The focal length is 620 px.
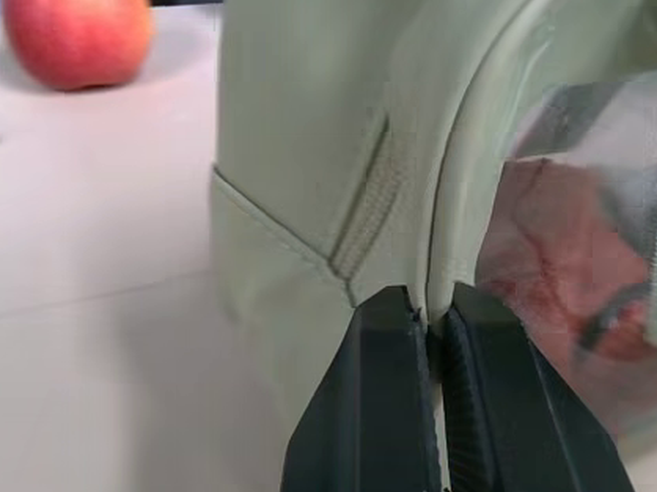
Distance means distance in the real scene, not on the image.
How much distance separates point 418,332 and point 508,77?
0.124 feet

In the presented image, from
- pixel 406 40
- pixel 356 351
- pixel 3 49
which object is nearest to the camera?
pixel 356 351

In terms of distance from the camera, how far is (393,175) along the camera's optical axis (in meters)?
0.10

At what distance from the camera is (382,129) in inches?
4.03

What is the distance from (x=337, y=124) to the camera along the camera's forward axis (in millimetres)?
116

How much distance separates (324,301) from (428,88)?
6.1 centimetres

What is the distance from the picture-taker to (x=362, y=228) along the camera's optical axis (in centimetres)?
11.5

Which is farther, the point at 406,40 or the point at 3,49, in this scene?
the point at 3,49

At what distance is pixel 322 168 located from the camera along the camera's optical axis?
0.12 metres

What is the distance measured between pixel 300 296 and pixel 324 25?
59 mm

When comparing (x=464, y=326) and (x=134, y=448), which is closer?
(x=464, y=326)

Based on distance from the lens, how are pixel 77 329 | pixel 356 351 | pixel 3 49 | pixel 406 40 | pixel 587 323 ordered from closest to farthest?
pixel 356 351, pixel 406 40, pixel 587 323, pixel 77 329, pixel 3 49

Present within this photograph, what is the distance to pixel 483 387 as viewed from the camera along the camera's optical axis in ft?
0.22

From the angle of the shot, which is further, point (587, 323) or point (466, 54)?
point (587, 323)

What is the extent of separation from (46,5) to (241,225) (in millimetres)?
286

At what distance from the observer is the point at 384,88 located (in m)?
0.10

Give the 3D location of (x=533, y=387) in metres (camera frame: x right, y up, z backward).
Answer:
(0.023, -0.016, -0.068)

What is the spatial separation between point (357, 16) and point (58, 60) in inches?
12.69

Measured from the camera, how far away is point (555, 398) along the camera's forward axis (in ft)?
0.22

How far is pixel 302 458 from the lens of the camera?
66 mm

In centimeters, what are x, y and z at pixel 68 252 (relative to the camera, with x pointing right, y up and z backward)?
(-10.6, -0.3, -26.0)

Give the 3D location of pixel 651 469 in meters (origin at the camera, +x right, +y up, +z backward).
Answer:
(0.091, -0.063, -0.166)

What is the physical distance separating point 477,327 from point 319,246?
59mm
